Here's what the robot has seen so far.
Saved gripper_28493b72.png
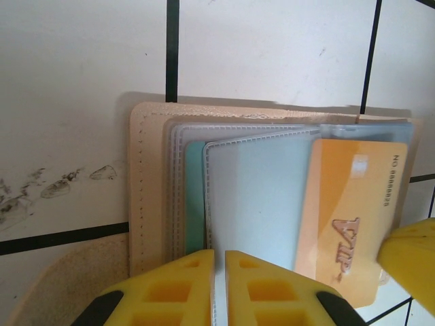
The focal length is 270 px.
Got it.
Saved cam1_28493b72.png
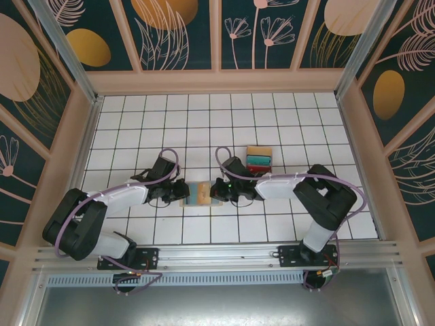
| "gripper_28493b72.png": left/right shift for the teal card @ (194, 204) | left by 0.009 m |
